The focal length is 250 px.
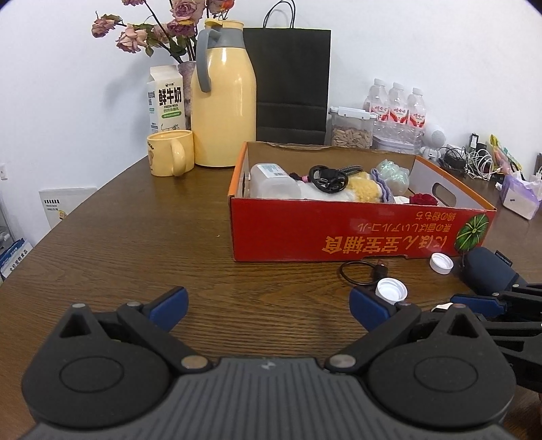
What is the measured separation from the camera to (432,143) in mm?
621

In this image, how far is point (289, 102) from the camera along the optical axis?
0.56 meters

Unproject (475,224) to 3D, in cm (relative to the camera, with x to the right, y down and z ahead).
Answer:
(24.9, -0.2, 23.1)

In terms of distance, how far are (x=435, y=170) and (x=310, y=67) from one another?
367mm

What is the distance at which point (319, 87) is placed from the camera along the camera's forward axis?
53.1cm

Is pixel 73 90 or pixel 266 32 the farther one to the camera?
pixel 73 90

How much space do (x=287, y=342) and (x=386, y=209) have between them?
5.71 inches

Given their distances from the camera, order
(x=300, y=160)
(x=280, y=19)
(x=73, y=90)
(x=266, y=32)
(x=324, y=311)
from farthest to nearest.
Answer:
(x=73, y=90) → (x=280, y=19) → (x=266, y=32) → (x=300, y=160) → (x=324, y=311)

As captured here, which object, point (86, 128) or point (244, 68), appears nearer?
point (244, 68)

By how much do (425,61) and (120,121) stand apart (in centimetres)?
100.0

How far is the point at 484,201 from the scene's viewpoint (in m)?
0.25

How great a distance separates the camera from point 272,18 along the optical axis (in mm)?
523

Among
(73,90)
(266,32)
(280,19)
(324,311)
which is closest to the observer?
(324,311)

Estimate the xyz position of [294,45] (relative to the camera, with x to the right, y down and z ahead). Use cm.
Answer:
(6.0, -42.7, 48.6)

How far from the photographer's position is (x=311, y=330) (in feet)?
0.60

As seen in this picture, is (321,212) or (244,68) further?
(244,68)

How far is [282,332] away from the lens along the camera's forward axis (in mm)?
182

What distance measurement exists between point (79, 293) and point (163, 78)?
49.9 cm

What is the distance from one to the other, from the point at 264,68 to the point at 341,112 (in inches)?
8.37

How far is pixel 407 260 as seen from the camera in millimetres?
255

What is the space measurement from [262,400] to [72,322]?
7.5 centimetres

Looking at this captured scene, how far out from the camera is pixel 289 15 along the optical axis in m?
0.51

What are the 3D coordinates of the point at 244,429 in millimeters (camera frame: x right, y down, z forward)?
(-5, 40, 38)
